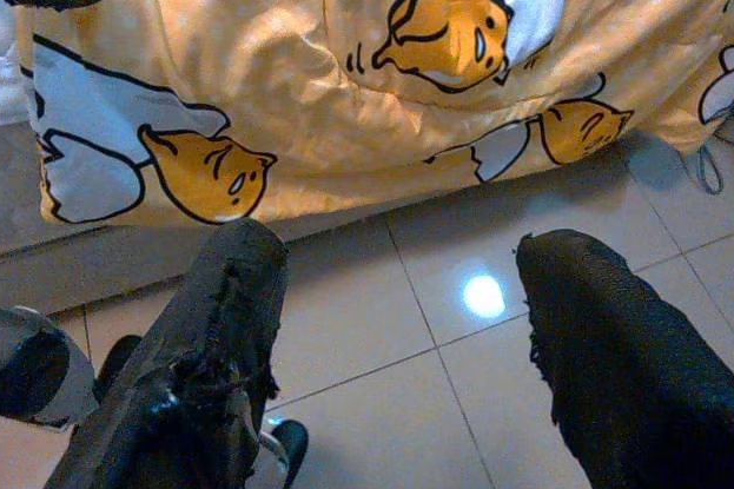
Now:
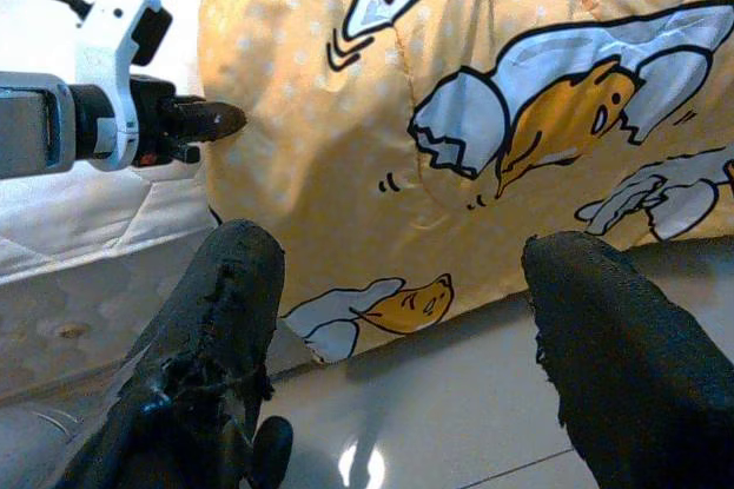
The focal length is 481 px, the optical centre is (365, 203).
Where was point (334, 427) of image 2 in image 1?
hidden
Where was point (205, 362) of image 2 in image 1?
on the gripper
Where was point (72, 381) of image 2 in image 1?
out of view
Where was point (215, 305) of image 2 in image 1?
on the gripper
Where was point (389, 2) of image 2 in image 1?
out of view
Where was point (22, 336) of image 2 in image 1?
out of view
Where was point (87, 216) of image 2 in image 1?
out of view
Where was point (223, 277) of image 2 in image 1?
on the gripper
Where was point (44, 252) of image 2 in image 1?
out of view
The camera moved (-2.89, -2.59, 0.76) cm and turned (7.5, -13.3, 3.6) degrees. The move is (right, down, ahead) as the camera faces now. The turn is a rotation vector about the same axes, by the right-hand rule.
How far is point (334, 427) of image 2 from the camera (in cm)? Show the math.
In image 1: hidden, so can't triangulate
Estimated depth ~ 77.5 cm
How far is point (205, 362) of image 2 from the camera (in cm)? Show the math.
In image 1: it moves with the camera, so can't triangulate
Estimated depth ~ 6.1 cm
